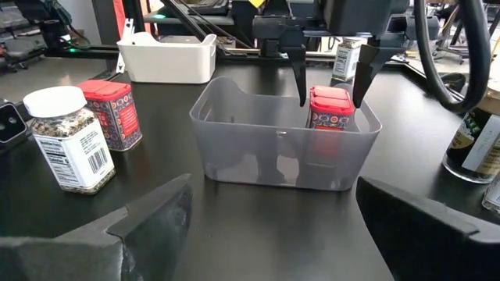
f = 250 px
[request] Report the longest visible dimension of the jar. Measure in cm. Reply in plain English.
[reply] 11.9 centimetres.
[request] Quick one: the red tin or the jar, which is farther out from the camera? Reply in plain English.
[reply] The red tin sits farther back.
